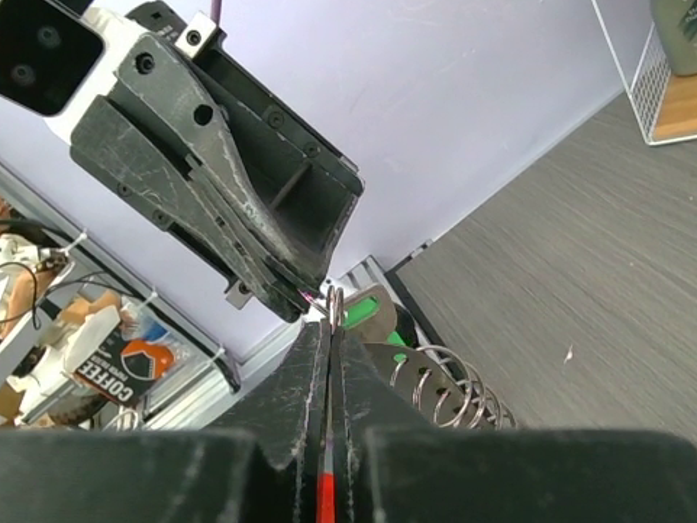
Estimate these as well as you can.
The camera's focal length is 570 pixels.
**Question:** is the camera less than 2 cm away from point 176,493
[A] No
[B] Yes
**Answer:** A

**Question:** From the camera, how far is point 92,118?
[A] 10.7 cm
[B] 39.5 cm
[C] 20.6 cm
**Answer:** C

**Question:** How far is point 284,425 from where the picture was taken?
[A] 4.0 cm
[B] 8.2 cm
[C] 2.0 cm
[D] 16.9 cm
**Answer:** B

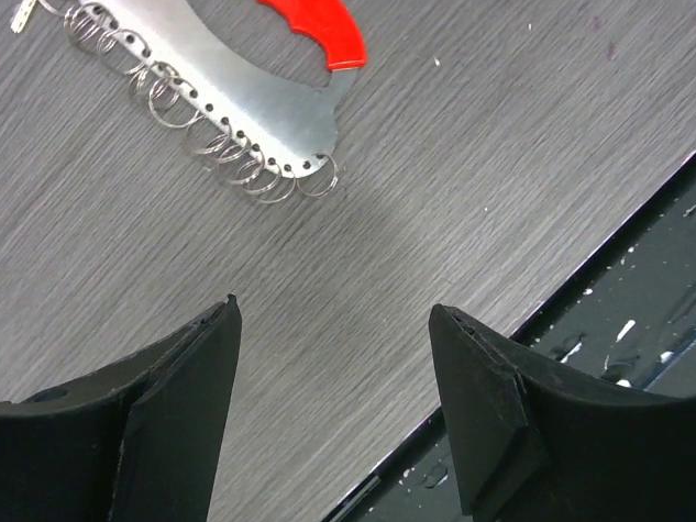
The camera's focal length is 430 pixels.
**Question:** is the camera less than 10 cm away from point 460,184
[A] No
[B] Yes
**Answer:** A

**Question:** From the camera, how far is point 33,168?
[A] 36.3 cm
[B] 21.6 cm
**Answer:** B

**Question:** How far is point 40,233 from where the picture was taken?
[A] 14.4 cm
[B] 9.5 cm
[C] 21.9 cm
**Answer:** C

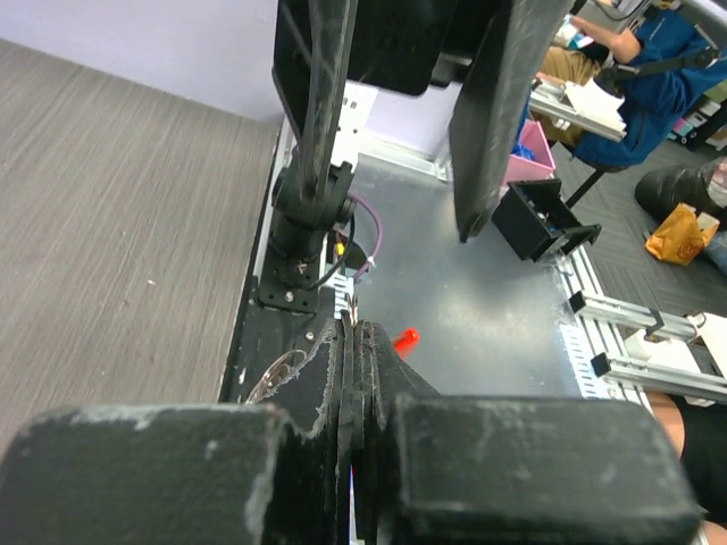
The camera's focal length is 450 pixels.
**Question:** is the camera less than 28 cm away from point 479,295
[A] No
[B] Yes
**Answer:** A

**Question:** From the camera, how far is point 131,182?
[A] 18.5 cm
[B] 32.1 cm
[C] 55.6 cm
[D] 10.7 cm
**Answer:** C

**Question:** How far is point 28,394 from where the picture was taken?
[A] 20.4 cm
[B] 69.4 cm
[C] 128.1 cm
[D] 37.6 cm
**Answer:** D

